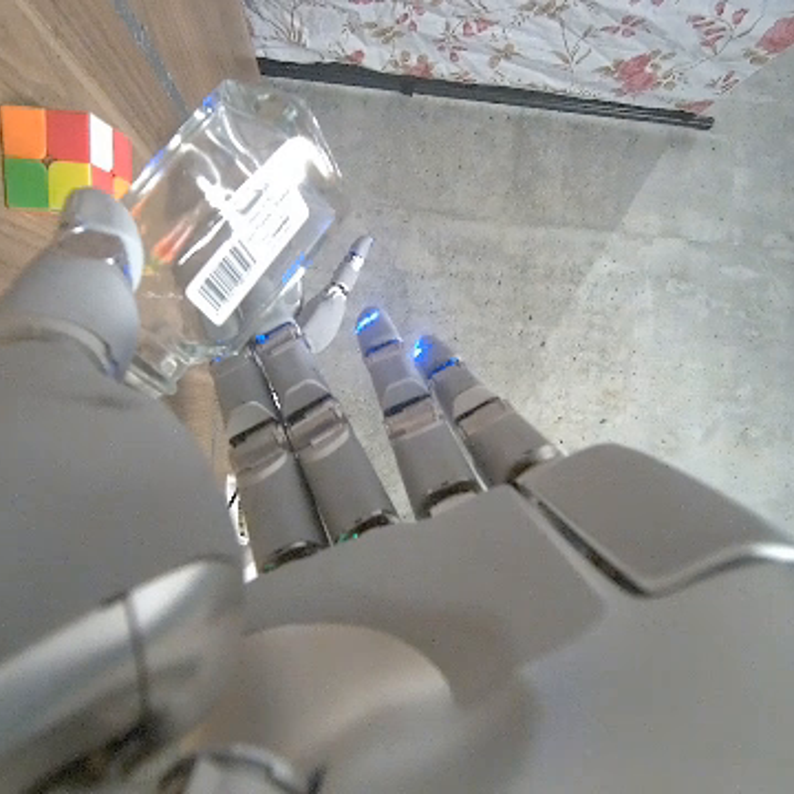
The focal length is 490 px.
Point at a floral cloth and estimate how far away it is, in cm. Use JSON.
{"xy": [662, 54], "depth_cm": 79.2}
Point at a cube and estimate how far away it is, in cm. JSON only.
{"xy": [65, 151], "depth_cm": 27.0}
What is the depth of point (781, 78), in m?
1.020
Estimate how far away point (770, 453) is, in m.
1.018
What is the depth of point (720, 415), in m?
1.013
